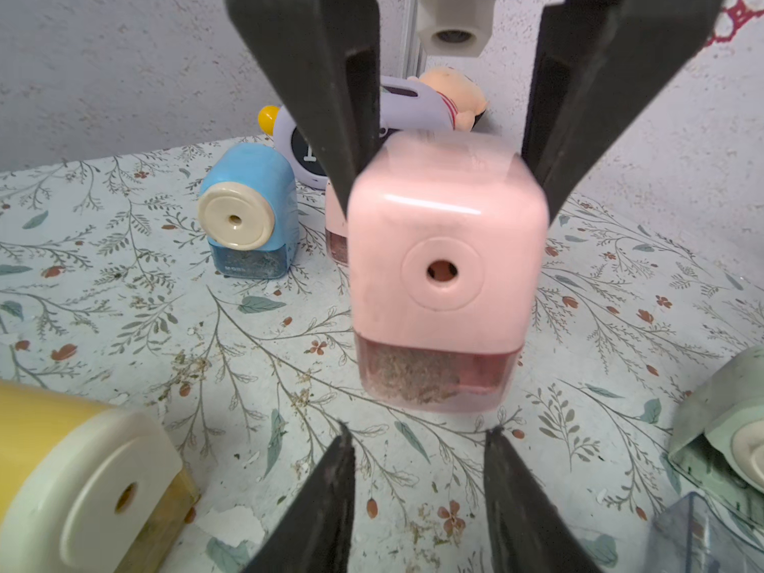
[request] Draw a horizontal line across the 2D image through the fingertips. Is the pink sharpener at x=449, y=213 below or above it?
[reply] above
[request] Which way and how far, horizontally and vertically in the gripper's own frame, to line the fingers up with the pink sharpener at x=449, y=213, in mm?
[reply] right 6 mm, up 64 mm
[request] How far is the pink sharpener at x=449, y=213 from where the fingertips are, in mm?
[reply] 65 mm
